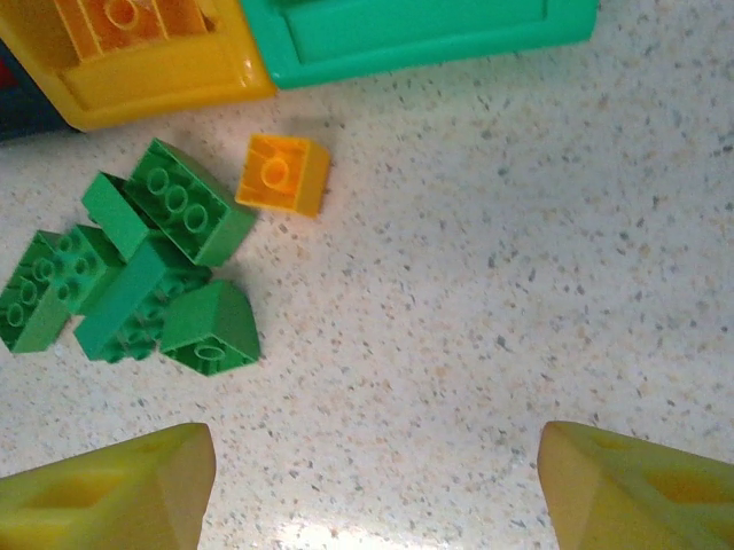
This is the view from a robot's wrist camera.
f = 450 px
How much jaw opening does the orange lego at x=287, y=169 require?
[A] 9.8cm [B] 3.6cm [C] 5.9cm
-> [B]
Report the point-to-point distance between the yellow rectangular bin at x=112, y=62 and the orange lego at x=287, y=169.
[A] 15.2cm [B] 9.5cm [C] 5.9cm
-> [B]
